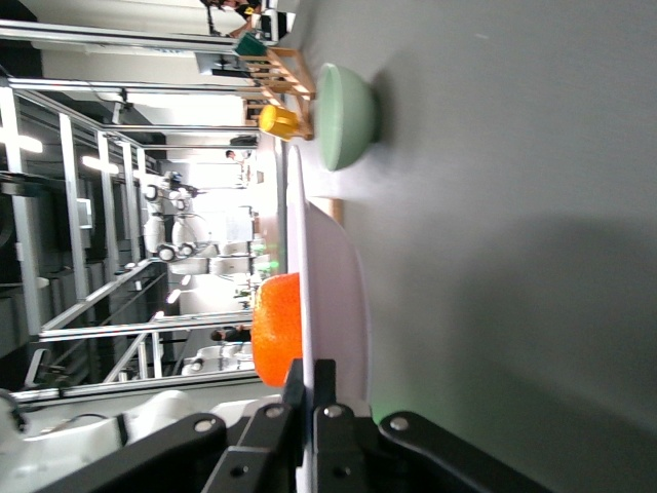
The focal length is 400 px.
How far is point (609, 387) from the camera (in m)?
0.19
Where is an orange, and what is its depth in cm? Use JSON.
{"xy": [277, 308], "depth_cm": 20.2}
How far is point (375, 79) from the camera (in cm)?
49.4
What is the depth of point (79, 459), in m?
0.74
